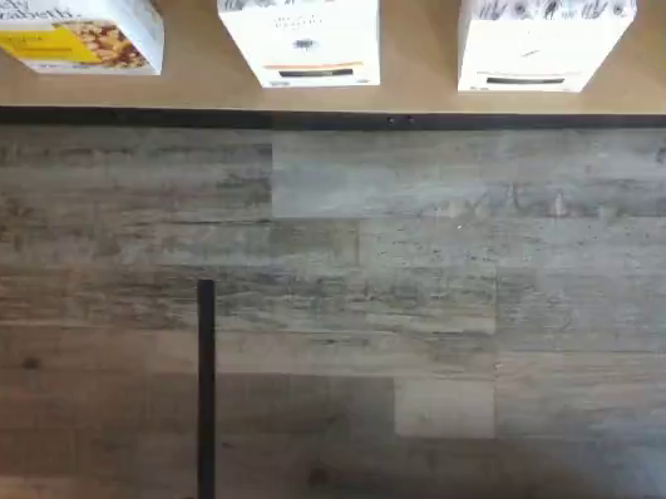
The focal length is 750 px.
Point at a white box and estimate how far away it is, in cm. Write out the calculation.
Location: (301, 40)
Edges: (236, 44), (379, 44)
Apparent size = 379 - 236 = 143 px
Physical size ≈ 12.3 cm
Depth = focal length * physical size / apparent size = 750 * 12.3 / 143 = 64.5 cm
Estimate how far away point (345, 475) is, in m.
0.822
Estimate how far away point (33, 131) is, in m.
0.861
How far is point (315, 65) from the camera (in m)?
0.703
